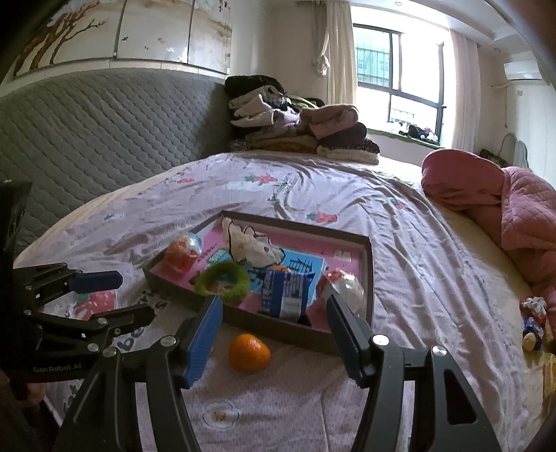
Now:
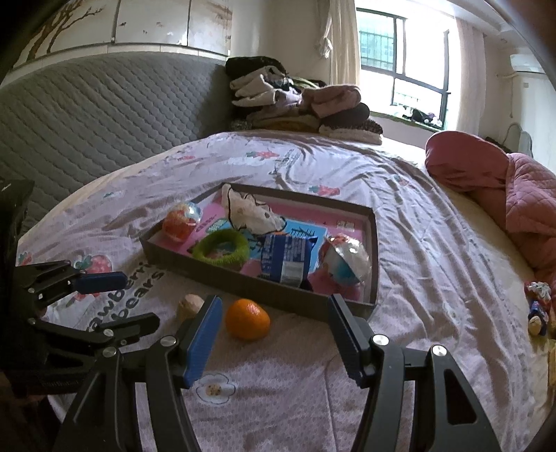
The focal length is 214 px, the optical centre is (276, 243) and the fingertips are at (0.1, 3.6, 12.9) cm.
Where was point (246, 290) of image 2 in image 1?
[247, 324]
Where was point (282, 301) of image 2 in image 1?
[281, 335]
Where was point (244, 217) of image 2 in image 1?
[244, 251]
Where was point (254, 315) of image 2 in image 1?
[255, 350]
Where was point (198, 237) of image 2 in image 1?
[200, 268]
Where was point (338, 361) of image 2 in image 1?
[334, 387]
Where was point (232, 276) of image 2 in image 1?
[234, 310]
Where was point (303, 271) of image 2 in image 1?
[301, 306]
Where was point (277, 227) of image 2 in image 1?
[276, 260]
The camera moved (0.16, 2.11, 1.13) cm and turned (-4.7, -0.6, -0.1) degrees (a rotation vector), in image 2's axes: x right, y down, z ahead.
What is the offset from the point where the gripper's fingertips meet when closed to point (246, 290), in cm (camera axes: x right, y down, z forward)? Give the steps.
Same point in image 1: (247, 324)
Lens distortion: too large to triangulate
Depth ≈ 21.6 cm
Right of the camera ≈ -3.0 cm
Down from the camera ≈ 4.9 cm
Offset = (right, down, depth) - fingertips = (-3.0, 4.9, 21.6) - (0.1, 3.6, 12.9) = (-3.1, 1.3, 8.7) cm
Between the fingers? no
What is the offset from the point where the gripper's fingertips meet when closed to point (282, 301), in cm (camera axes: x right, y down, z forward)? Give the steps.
Same point in image 1: (281, 335)
Lens distortion: too large to triangulate
Depth ≈ 20.5 cm
Right of the camera = (x - centre x) × depth / focal length = (282 - 276) × 20.5 / 214 = 0.6 cm
Down from the camera = (y - centre y) × depth / focal length = (301 - 243) × 20.5 / 214 = 5.6 cm
Offset = (right, down, depth) - fingertips = (0.6, 5.6, 20.5) - (0.1, 3.6, 12.9) = (0.5, 2.0, 7.6) cm
Between the fingers? no
